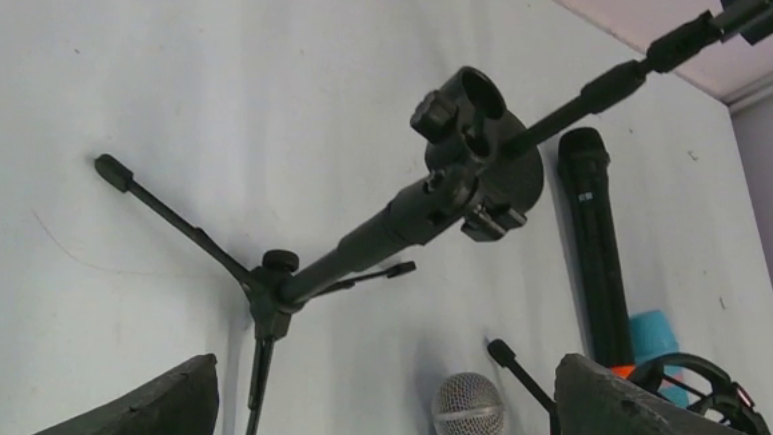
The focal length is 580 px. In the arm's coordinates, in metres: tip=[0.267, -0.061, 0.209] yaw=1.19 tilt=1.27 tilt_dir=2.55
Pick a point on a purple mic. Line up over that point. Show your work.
Purple mic: pixel (467, 407)
Going straight down, the gripper lands at: (182, 430)
Gap right in the picture ≈ 0.170 m
Gap up in the picture ≈ 0.021 m
Picture right, in the arm's axes = (cos(yaw), sin(yaw)) = (cos(1.19), sin(1.19)) = (0.372, 0.928)
Picture up, in the arm's axes = (-sin(yaw), cos(yaw)) = (-0.928, 0.372)
Move = gap right × picture right + gap up × picture up = 0.170 × (0.372, 0.928) + 0.021 × (-0.928, 0.372) = (0.044, 0.166) m
New position = tip + move = (0.267, -0.061) + (0.044, 0.166) = (0.311, 0.105) m
Distance to move = √(0.044² + 0.166²) = 0.172 m
Lined up before moving (within 0.02 m)? 0.172 ≥ 0.02, so no
